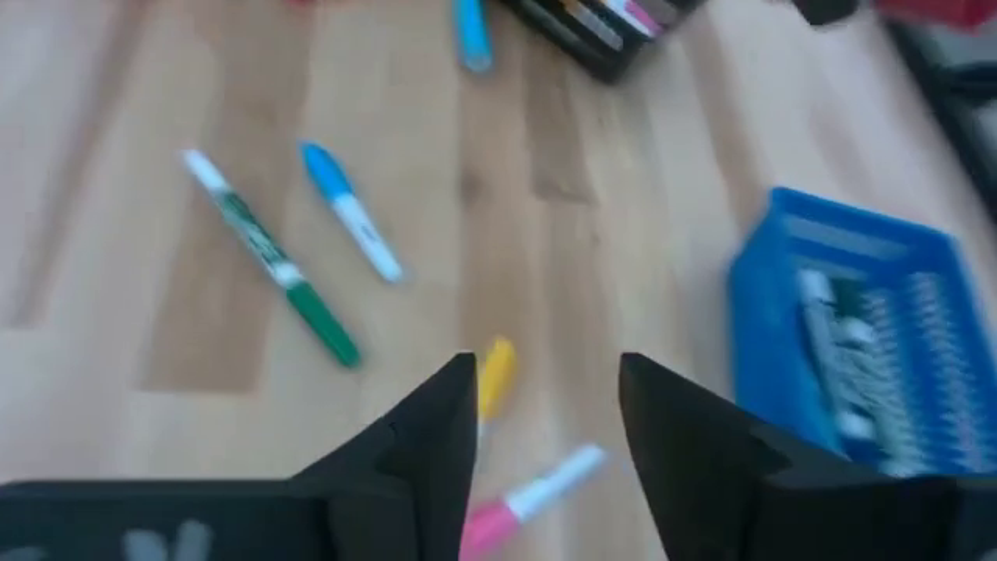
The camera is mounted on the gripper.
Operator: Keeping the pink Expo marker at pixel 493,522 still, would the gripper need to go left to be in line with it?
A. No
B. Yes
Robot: B. Yes
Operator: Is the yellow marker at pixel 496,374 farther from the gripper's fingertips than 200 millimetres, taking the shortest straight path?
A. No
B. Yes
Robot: A. No
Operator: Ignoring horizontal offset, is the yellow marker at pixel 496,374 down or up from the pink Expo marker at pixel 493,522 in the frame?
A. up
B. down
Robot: A. up
